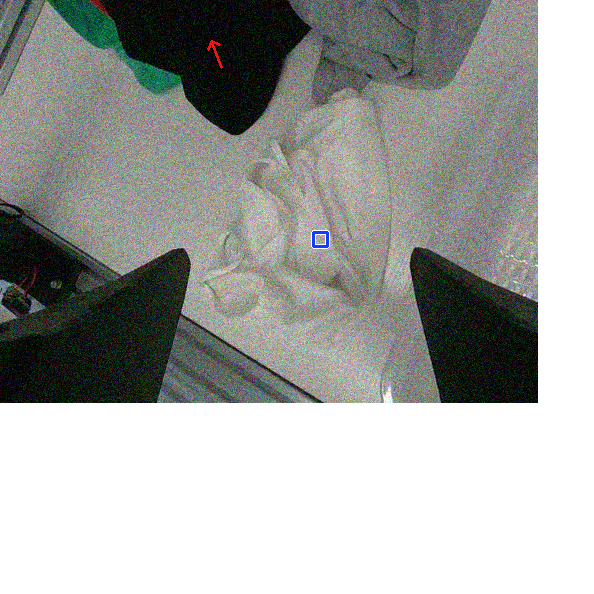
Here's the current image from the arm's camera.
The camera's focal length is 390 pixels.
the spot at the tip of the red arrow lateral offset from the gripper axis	Left 8.9 centimetres.
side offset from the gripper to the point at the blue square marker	Right 2.0 centimetres.
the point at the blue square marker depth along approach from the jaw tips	14.0 centimetres.
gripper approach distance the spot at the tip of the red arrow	29.6 centimetres.
